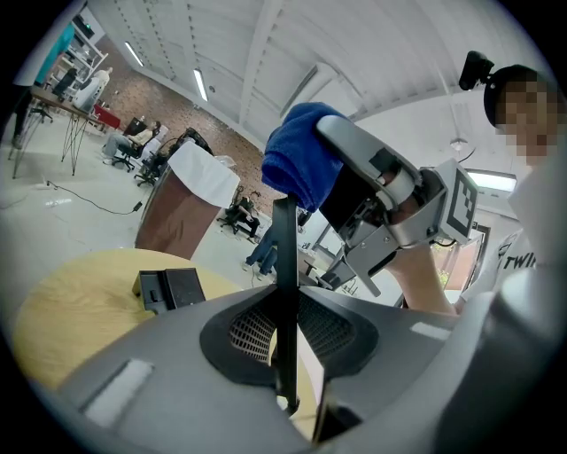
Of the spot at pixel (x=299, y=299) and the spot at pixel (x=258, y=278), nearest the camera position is the spot at pixel (x=299, y=299).
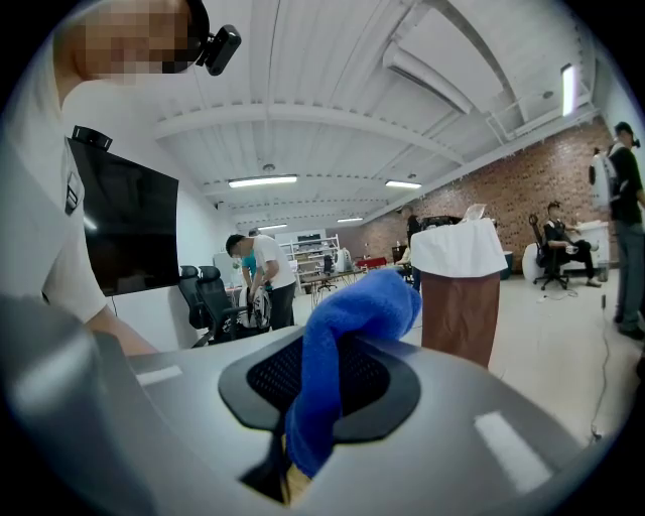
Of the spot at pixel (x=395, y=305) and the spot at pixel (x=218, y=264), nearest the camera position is the spot at pixel (x=395, y=305).
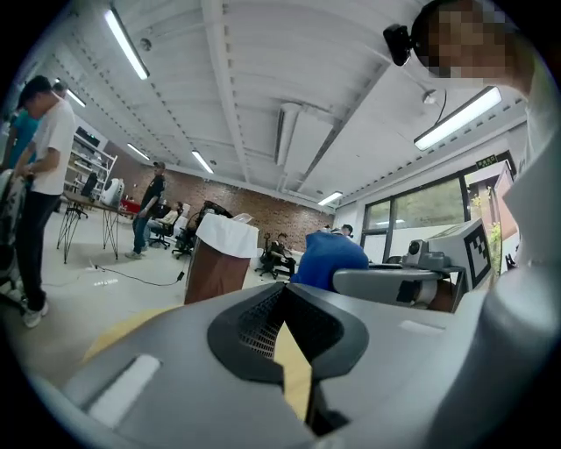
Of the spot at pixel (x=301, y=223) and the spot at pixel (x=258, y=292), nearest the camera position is the spot at pixel (x=258, y=292).
